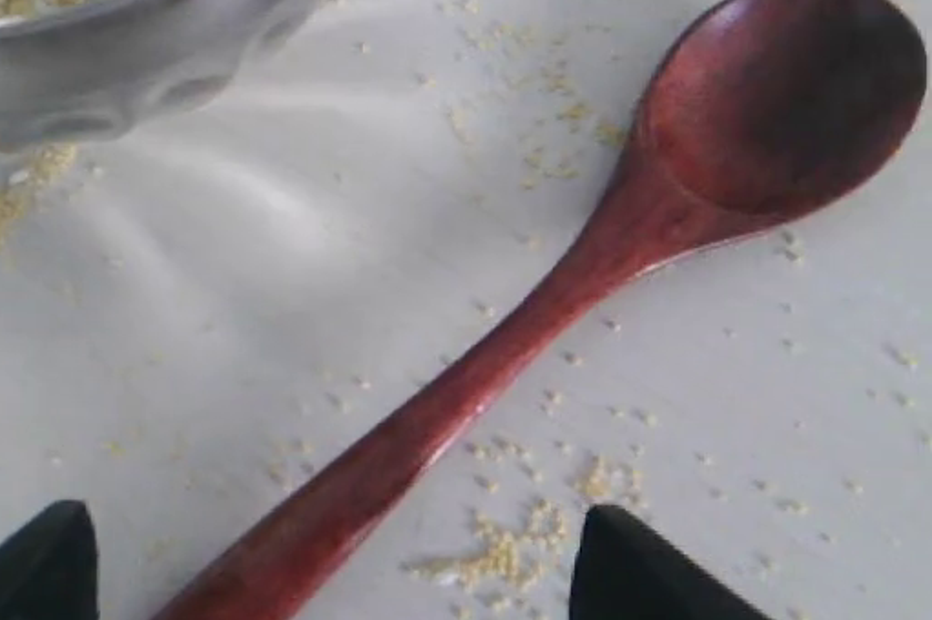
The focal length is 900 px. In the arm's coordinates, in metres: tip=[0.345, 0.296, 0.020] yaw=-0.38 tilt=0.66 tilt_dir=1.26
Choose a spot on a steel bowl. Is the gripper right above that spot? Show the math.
Steel bowl: pixel (155, 46)
Going straight down, the gripper lands at: (348, 571)
Gap right in the image ~ -0.024 m
Gap up in the image ~ 0.064 m
Image right, in the arm's axes = (cos(yaw), sin(yaw)) = (cos(-0.38), sin(-0.38)) = (0.929, -0.371)
Image up, in the arm's axes = (-sin(yaw), cos(yaw)) = (0.371, 0.929)
Move = gap right * image right + gap up * image up = -0.024 * (0.929, -0.371) + 0.064 * (0.371, 0.929) = (0.001, 0.068) m
Goal = tip + move = (0.345, 0.296) + (0.001, 0.068) = (0.346, 0.364) m
Length of the move = sqrt(0.001**2 + 0.068**2) = 0.068 m
Lined up (within 0.02 m)? 0.068 >= 0.02, so no
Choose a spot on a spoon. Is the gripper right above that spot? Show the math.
Spoon: pixel (788, 92)
Going straight down, the gripper lands at: (348, 571)
Gap right in the image ~ 0.082 m
Gap up in the image ~ 0.089 m
Image right, in the arm's axes = (cos(yaw), sin(yaw)) = (cos(-0.38), sin(-0.38)) = (0.929, -0.371)
Image up, in the arm's axes = (-sin(yaw), cos(yaw)) = (0.371, 0.929)
Move = gap right * image right + gap up * image up = 0.082 * (0.929, -0.371) + 0.089 * (0.371, 0.929) = (0.109, 0.052) m
Goal = tip + move = (0.345, 0.296) + (0.109, 0.052) = (0.454, 0.348) m
Length of the move = sqrt(0.109**2 + 0.052**2) = 0.121 m
Lined up (within 0.02 m)? 0.121 >= 0.02, so no
